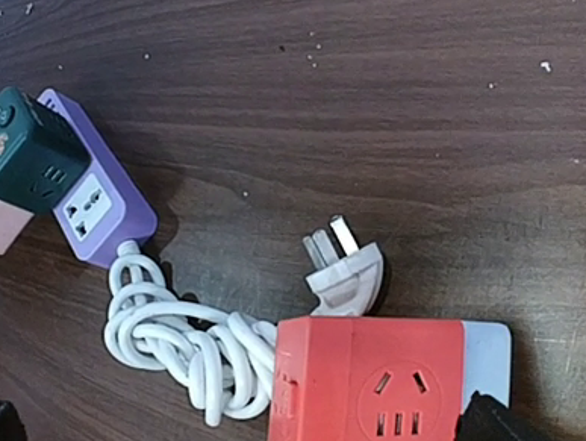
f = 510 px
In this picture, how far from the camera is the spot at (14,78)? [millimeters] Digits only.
450

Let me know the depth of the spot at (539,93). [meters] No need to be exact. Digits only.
0.24

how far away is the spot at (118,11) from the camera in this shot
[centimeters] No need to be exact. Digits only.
40

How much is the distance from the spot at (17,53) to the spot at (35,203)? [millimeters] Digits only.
260

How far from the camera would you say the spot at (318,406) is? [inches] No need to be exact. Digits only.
6

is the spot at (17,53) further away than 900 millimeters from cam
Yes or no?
No.

